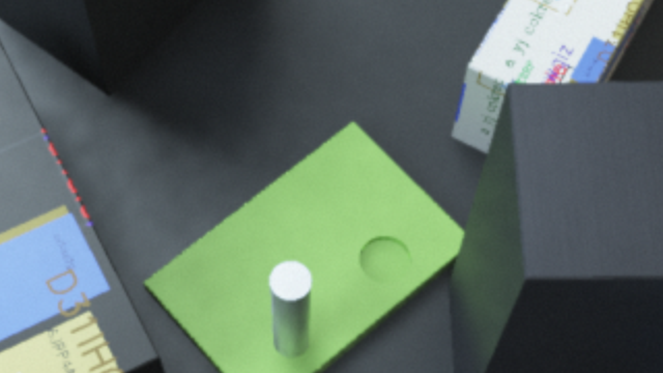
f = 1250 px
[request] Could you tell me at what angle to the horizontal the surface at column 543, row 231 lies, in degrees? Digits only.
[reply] 0
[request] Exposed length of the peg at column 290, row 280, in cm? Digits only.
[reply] 7.0
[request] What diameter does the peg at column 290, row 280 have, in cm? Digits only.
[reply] 1.6
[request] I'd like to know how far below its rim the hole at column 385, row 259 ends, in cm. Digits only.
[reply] 0.4
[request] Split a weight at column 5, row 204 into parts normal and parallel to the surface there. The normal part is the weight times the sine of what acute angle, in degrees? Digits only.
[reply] 90
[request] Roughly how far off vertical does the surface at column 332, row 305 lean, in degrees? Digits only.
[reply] 90
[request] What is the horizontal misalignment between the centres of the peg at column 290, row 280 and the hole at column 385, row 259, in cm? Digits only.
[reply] 5.9
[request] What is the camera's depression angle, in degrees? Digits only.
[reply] 63
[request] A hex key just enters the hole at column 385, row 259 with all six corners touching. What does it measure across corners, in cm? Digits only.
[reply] 2.4
